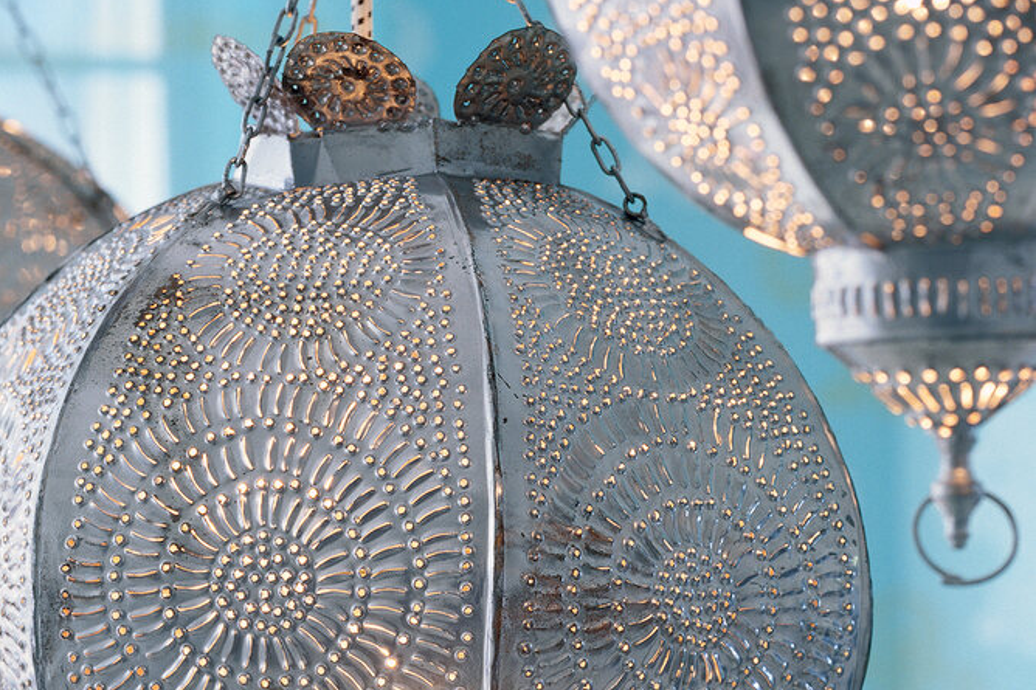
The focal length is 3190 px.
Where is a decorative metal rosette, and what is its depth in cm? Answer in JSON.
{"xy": [349, 82], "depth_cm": 95.5}
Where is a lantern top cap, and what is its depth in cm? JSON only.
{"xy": [422, 152], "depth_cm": 95.7}
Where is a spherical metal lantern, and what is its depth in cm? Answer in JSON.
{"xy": [383, 613], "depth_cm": 86.1}
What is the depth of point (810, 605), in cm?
90.6
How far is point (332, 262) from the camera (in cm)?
90.2
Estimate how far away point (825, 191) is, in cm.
73.9
